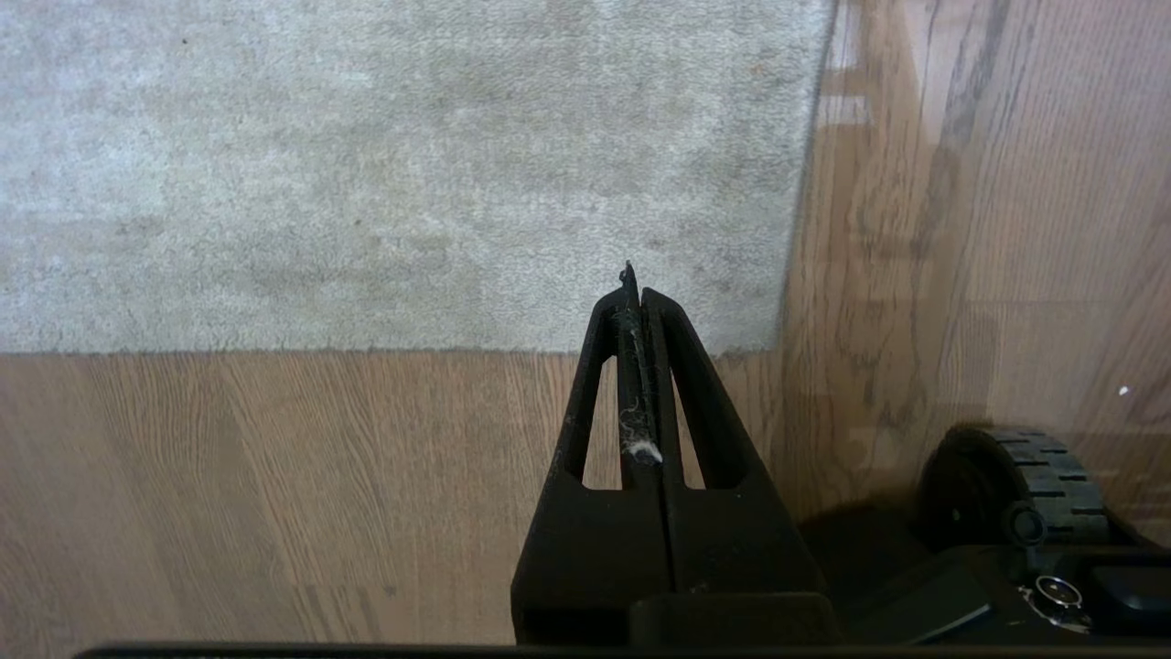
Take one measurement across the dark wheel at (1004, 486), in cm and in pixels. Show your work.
Real span ≈ 13.6 cm
Edges: (919, 489), (1093, 483)
Apparent span = √((1093 − 919)² + (489 − 483)²) = 174 px
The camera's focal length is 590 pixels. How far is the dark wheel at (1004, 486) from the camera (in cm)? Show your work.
Distance = focal length × real span / apparent span = 590 × 13.6 / 174 = 46.1 cm
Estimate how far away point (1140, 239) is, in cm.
45.7
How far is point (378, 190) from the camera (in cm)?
44.5
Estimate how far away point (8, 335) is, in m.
0.527
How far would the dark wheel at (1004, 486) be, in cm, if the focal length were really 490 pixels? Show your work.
Distance = focal length × real span / apparent span = 490 × 13.6 / 174 = 38.3 cm
